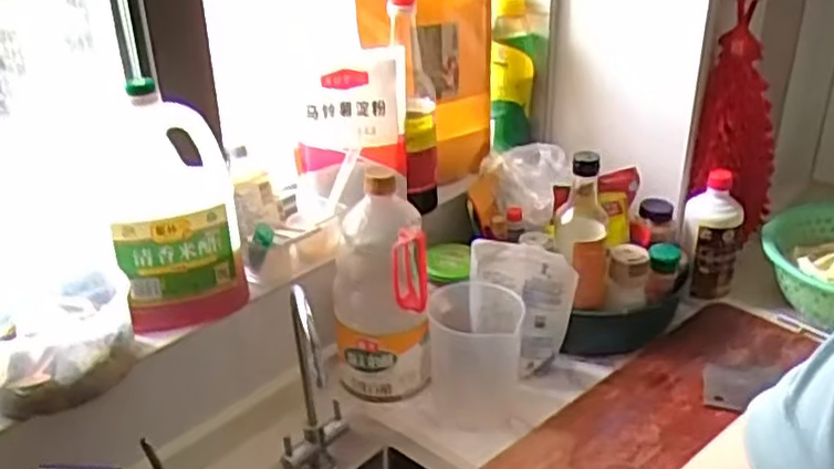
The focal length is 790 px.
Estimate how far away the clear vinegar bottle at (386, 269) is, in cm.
88.0
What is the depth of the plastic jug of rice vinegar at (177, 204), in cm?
80.8
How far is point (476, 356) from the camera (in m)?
0.87
